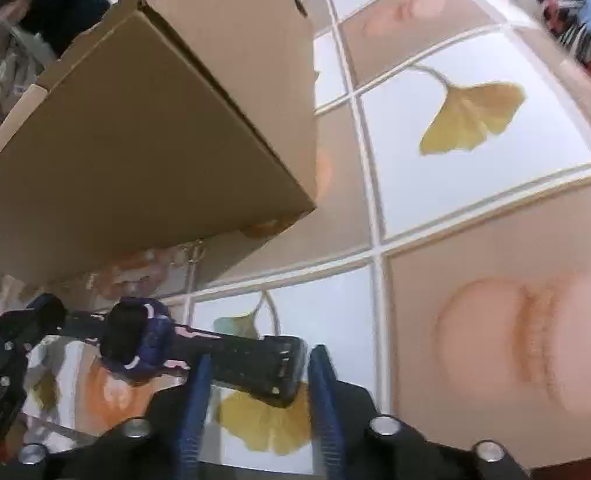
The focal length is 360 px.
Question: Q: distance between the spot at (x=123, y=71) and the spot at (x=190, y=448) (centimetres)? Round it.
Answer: around 11 centimetres

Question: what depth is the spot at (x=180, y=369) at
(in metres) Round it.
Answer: around 0.15 metres

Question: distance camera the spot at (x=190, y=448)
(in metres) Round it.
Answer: around 0.07 metres

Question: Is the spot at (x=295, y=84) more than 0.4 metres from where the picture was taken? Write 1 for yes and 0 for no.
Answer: 0

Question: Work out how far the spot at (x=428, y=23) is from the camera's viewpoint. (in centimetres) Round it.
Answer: around 17 centimetres

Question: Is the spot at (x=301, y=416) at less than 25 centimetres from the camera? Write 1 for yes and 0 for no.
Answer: 1

